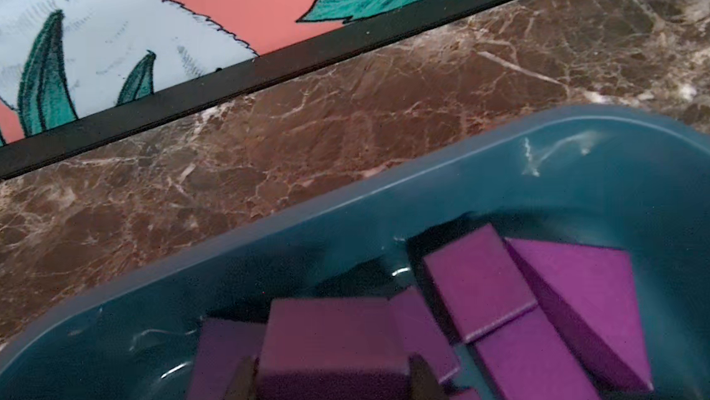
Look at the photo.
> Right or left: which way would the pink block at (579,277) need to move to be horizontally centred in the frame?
left
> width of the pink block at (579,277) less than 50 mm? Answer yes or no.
yes
